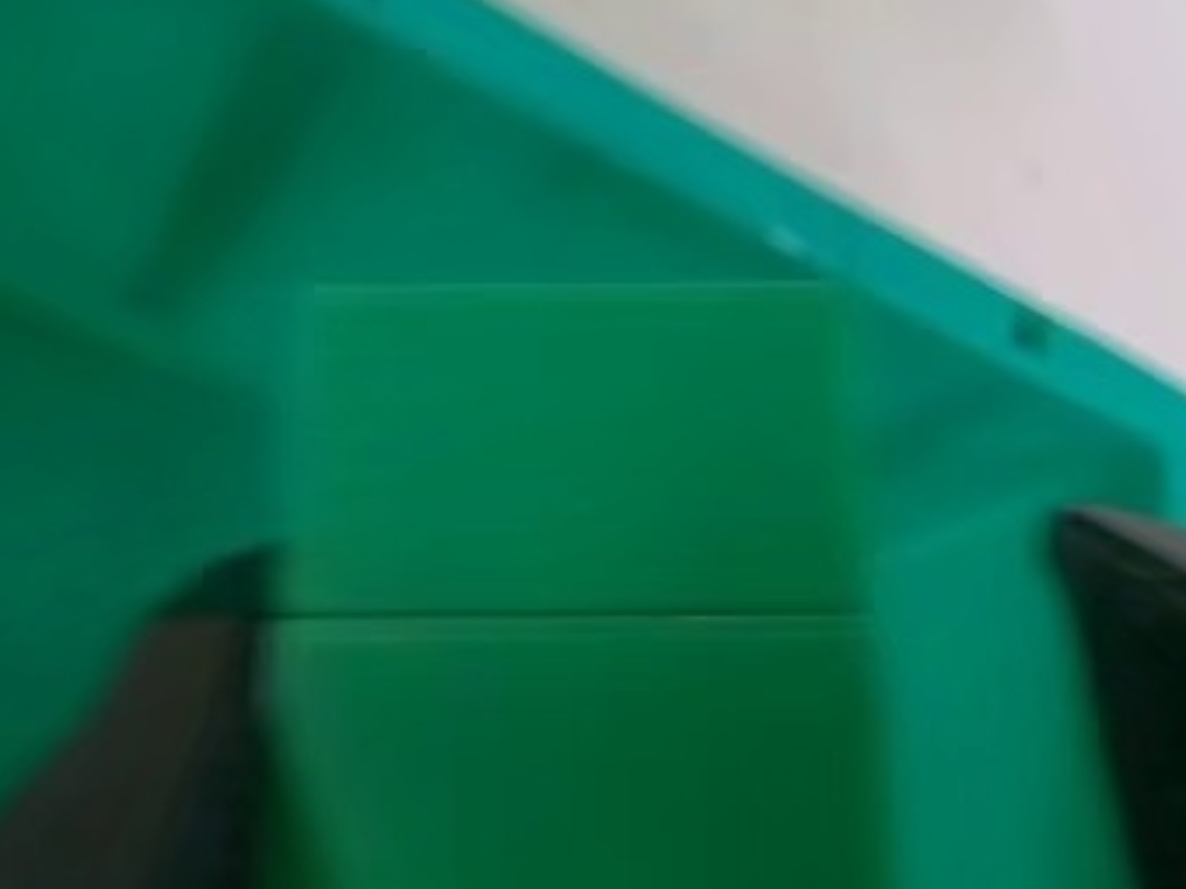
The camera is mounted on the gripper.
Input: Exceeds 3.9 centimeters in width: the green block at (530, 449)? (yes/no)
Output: no
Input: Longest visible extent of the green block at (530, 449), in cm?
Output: 3.4 centimeters
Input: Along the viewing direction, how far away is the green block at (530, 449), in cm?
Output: 8.4 centimeters
